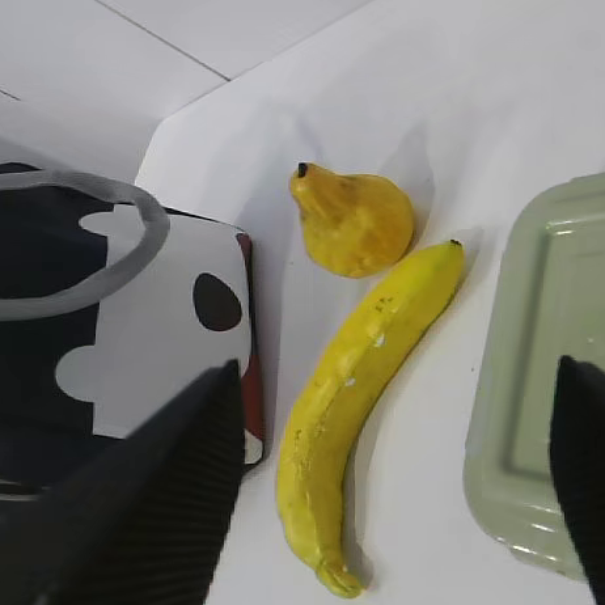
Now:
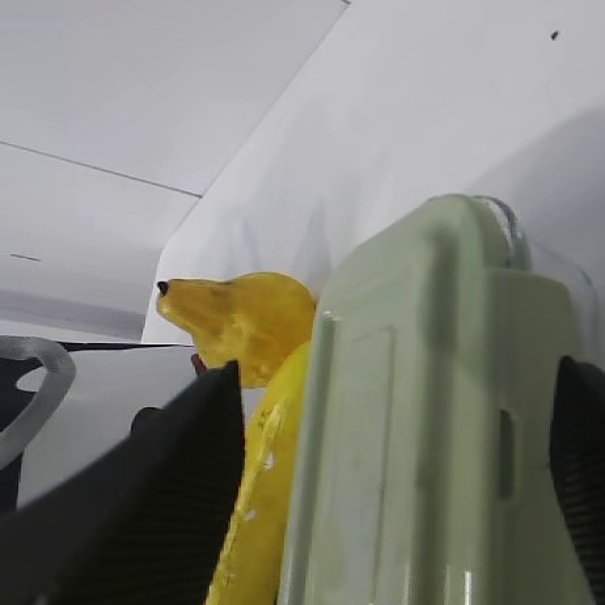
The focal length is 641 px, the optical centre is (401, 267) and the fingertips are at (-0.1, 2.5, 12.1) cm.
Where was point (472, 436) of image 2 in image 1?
out of view
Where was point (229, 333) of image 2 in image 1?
[348, 223]
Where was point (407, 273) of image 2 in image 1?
out of view
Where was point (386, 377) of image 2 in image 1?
out of view
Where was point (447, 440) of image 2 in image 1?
out of view
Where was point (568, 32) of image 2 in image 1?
out of view
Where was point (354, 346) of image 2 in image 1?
[579, 259]
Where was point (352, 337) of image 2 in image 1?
[577, 251]
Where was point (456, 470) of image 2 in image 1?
out of view
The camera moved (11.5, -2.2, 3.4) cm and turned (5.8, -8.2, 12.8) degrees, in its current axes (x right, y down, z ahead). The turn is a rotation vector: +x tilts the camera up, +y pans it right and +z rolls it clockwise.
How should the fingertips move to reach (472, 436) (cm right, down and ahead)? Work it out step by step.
In image 1: out of view, so can't triangulate
Estimated depth ≈ 13.9 cm
Right of the camera = (x − centre x) × depth ÷ focal length = (472 − 401) × 13.9 ÷ 641 = 1.5 cm
Down from the camera = (y − centre y) × depth ÷ focal length = (436 − 267) × 13.9 ÷ 641 = 3.7 cm
From the fingertips = (right, down, depth) − fingertips = (1.5, 3.7, 13.9) − (-0.1, 2.5, 12.1) = (1.6, 1.2, 1.8) cm
Between the fingers? maybe
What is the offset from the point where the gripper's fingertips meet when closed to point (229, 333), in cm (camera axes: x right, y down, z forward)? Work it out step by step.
In image 1: (348, 223)
Lens distortion: small
Corrected for the turn = (348, 223) rotated by (-5.8, 8.2, -12.8) degrees = (438, 290)
Disparity in x = 438 − 229 = 209 px
Pixels from centre = 438 − 401 = 37 px
Depth = (focal length × move right − pixels from centre × move ahead) ÷ disparity = (641 × 11.5 − 37 × 3.4) ÷ 209 = (7371.5 − 125.8) ÷ 209 = 7245.7 ÷ 209 = 34.7 cm
Right of the camera = (x − centre x) × depth ÷ focal length = (229 − 401) × 34.7 ÷ 641 = -9.3 cm
Down from the camera = (y − centre y) × depth ÷ focal length = (333 − 267) × 34.7 ÷ 641 = 3.6 cm
From the fingertips = (right, down, depth) − fingertips = (-9.3, 3.6, 34.7) − (-0.1, 2.5, 12.1) = (-9.2, 1.1, 22.6) cm
Between the fingers? no
